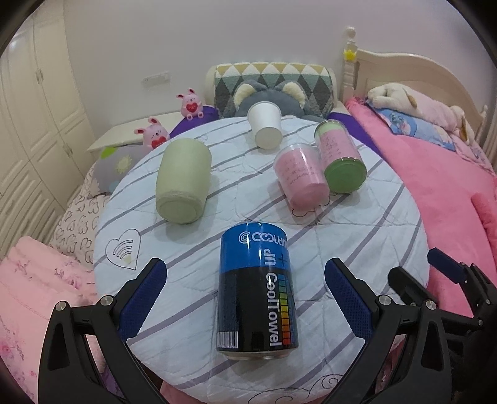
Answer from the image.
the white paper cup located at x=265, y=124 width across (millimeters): 57
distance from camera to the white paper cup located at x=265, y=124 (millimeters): 321
